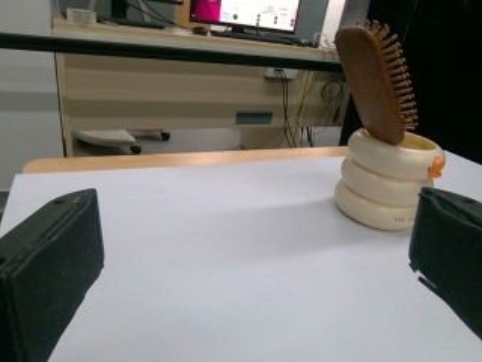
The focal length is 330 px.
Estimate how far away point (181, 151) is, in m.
2.137
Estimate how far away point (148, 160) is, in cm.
53.2
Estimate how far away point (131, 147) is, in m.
2.002
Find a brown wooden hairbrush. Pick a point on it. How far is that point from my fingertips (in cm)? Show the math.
Where the fingertips would meet: at (248, 202), depth ≈ 11.4 cm
Brown wooden hairbrush: at (369, 50), depth ≈ 29.2 cm
Forward = object depth - fingertip depth = 29.2 - 11.4 = 17.8 cm
Right of the fingertips ≈ 12.4 cm
Down from the fingertips ≈ -12.5 cm
Straight-line distance = sqrt(forward^2 + right^2 + down^2) = sqrt(17.8^2 + 12.4^2 + (-12.5)^2) = 25.0 cm
